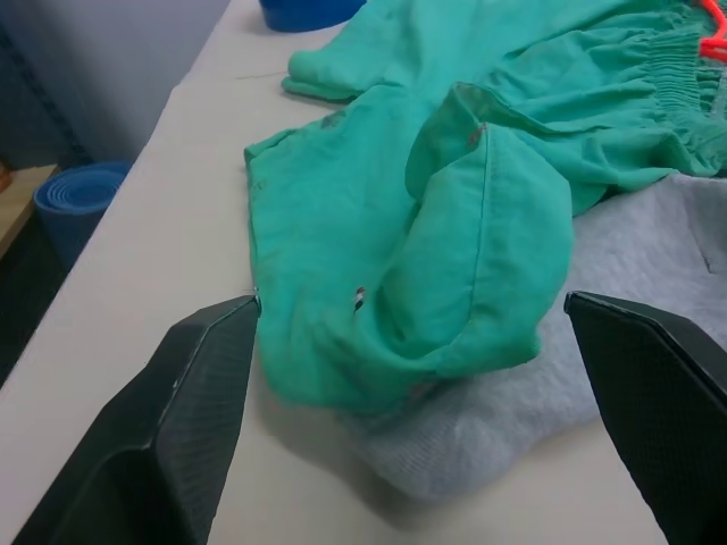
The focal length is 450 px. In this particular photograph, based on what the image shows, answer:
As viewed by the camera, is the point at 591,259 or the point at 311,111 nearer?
the point at 591,259

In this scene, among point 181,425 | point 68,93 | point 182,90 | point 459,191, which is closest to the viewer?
point 181,425

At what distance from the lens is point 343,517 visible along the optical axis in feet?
0.451

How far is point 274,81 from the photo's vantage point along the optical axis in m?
0.404

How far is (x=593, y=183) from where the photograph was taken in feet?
0.649

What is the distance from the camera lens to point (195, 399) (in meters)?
0.065

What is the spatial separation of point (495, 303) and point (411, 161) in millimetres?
101

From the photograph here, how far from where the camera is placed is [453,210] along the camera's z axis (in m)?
0.128

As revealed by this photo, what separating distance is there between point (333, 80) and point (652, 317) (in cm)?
33.7

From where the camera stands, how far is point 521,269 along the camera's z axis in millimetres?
114

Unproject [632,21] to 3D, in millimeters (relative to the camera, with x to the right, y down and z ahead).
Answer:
(197, -183, 322)

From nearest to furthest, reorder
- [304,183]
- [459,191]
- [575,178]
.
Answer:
[459,191] < [575,178] < [304,183]

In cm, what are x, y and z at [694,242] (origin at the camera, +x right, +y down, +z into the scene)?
(14.2, -1.2, 18.8)

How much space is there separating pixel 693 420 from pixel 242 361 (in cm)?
7.6

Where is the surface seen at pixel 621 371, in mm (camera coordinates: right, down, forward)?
(47, 18, 81)

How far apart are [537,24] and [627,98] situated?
0.142 meters

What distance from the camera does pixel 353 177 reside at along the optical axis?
0.860 ft

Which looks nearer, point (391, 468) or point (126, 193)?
point (391, 468)

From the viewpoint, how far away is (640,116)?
0.237 m

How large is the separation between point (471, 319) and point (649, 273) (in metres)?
0.103

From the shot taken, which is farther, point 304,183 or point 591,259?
point 304,183

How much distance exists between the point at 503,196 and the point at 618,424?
6.8 cm

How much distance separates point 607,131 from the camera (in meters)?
0.211
